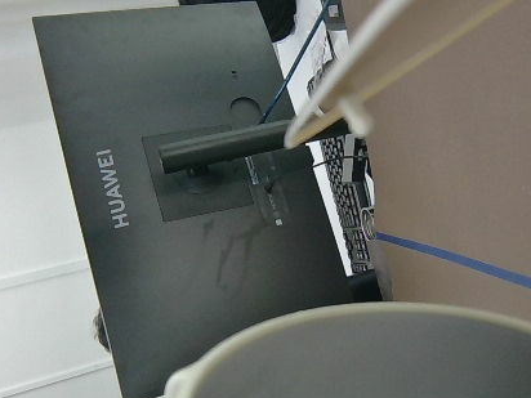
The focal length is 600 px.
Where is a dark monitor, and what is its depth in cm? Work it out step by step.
Location: (204, 251)
Edges: (77, 212), (310, 155)
Size in the image = √((310 - 77)² + (212 - 155)²) = 240 px
Actual size ≈ 31.7 cm
Distance from the camera = focal length · actual size / size in the image = 600 · 31.7 / 240 = 79.2 cm
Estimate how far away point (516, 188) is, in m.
0.458
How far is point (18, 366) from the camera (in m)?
2.391
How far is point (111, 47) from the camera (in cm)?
82.0
